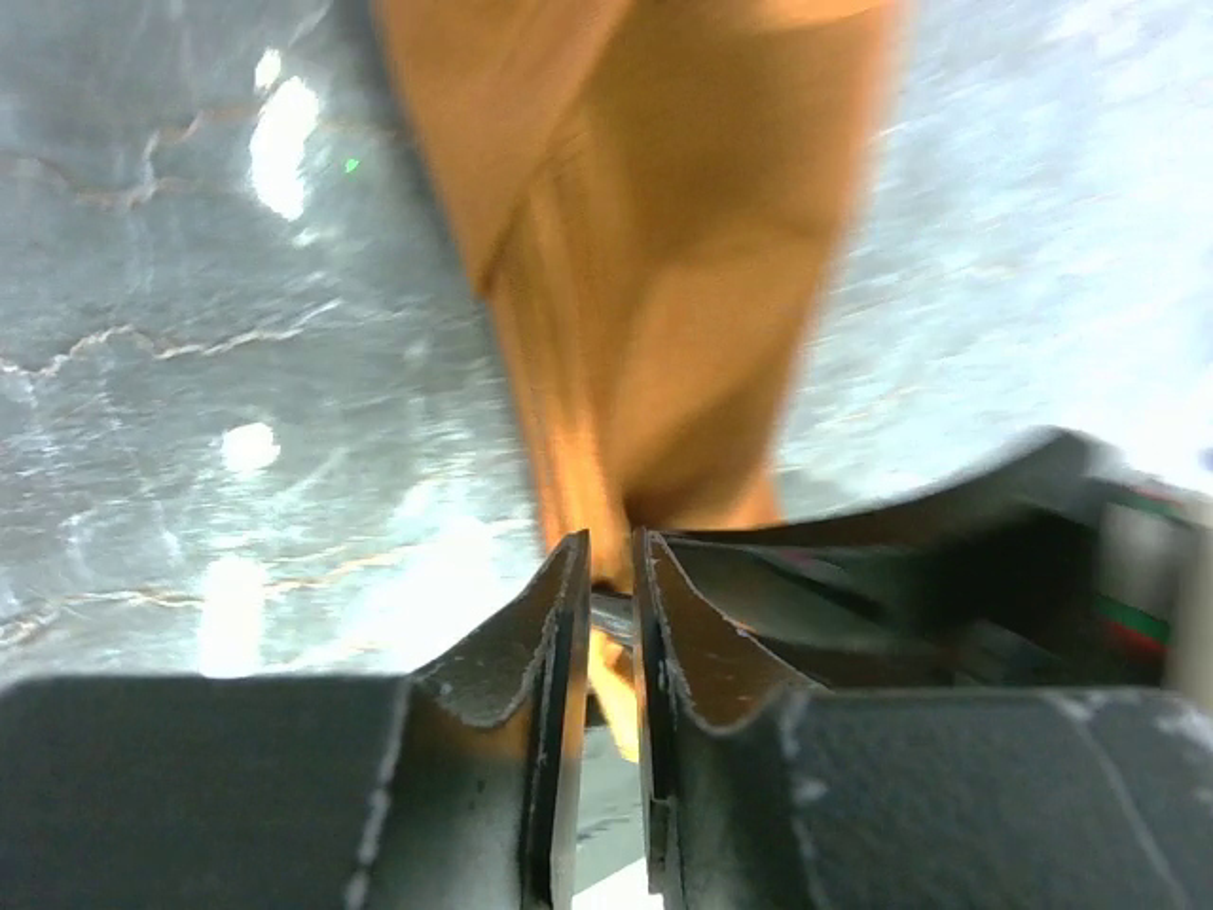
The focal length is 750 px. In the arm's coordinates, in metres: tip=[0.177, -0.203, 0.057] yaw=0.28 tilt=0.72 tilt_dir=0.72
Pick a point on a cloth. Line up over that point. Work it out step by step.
Cloth: at (647, 162)
Where the gripper would land: (497, 455)
Gap right in the picture ≈ 0.043 m
Gap up in the picture ≈ 0.062 m
Picture right, in the arm's axes = (cos(yaw), sin(yaw)) = (cos(0.28), sin(0.28)) = (0.961, 0.276)
Picture up, in the arm's axes = (-sin(yaw), cos(yaw)) = (-0.276, 0.961)
Move = gap right × picture right + gap up × picture up = 0.043 × (0.961, 0.276) + 0.062 × (-0.276, 0.961) = (0.024, 0.071) m
New position = tip + move = (0.177, -0.203) + (0.024, 0.071) = (0.201, -0.132) m
Length of the move = √(0.024² + 0.071²) = 0.075 m
Lined up before moving (within 0.02 m)? 0.075 ≥ 0.02, so no
